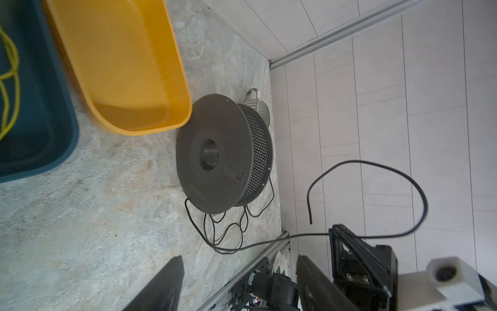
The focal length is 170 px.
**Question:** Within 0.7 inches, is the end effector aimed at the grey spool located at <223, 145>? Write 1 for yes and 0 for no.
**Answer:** 0

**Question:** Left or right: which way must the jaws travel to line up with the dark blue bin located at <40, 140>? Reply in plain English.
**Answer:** The lateral correction needed for the dark blue bin located at <40, 140> is to the left.

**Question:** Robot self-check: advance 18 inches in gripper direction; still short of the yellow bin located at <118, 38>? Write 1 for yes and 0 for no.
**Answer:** 0

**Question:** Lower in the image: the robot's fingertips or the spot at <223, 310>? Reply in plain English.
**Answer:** The spot at <223, 310> is lower in the image.

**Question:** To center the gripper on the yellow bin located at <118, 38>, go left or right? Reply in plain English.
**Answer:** In this image, the yellow bin located at <118, 38> sits on the gripper's left.

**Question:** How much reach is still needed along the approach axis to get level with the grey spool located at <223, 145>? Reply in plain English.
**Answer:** For the fingertips to be even with the grey spool located at <223, 145>, the arm must advance 8.5 inches.

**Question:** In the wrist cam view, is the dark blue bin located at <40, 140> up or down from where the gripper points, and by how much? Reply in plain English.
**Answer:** The TCP, moving up or down in the tool frame to center on the dark blue bin located at <40, 140>, needs to go 0.6 inches up.

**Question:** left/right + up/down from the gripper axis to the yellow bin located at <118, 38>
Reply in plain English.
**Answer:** To line the gripper up with the yellow bin located at <118, 38> in its own frame, it should move 8.0 inches left and 5.4 inches up.

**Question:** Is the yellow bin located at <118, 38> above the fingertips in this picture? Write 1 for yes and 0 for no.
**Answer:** 1.

